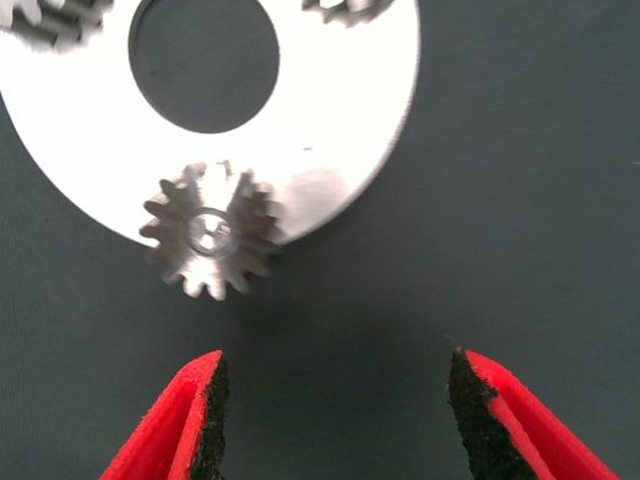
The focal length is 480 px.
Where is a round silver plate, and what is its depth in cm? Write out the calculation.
Location: (323, 136)
Opposite edges: (3, 97), (410, 97)
Span in pixels = 410 - 3 = 407 px
Physical span ≈ 13.3 cm
Distance = focal length · physical span / span in pixels = 480 · 13.3 / 407 = 15.7 cm
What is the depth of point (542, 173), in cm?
17.4
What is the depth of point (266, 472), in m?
0.20
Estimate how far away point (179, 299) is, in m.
0.18
